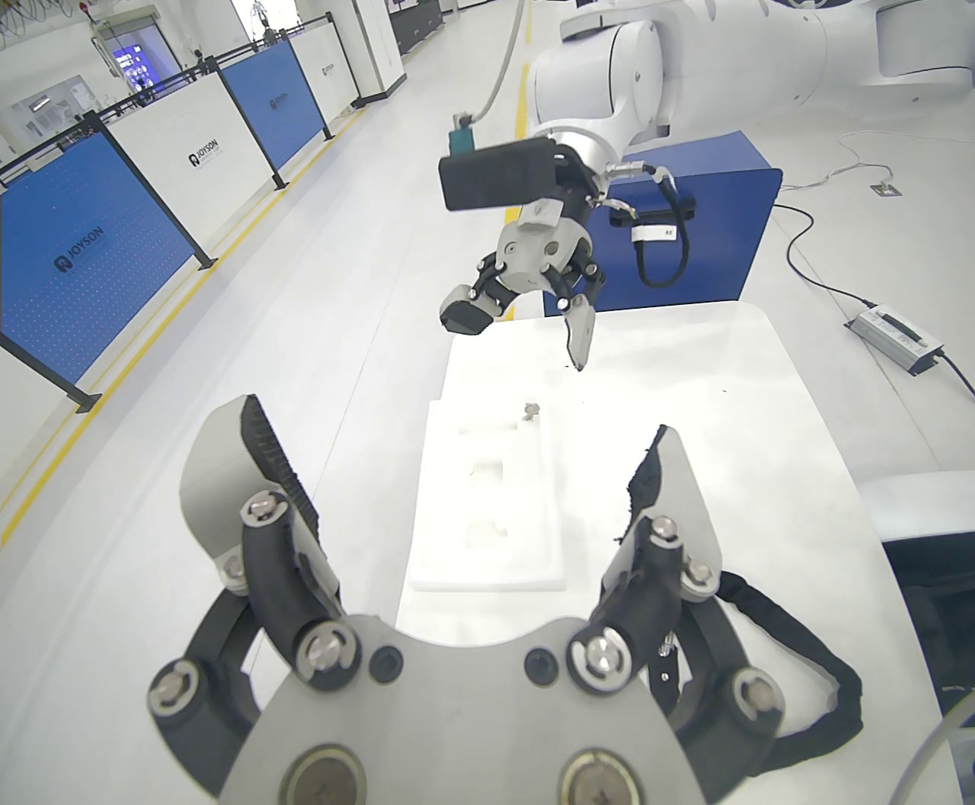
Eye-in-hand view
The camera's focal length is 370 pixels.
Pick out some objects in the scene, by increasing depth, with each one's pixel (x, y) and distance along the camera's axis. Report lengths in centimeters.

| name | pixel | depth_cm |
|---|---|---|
| small metal part | [595, 777] | 4.8 |
| small metal part | [331, 774] | 4.9 |
| small metal part | [604, 665] | 5.8 |
| small metal part | [326, 646] | 6.0 |
| small metal part | [755, 692] | 6.1 |
| small metal part | [541, 666] | 6.1 |
| small metal part | [386, 664] | 6.2 |
| small metal part | [178, 686] | 6.2 |
| small metal part | [698, 572] | 7.8 |
| small metal part | [263, 509] | 8.2 |
| small metal part | [663, 527] | 8.4 |
| white partition panel | [192, 144] | 275.3 |
| blue partition panel | [270, 86] | 352.9 |
| white partition panel | [318, 51] | 425.9 |

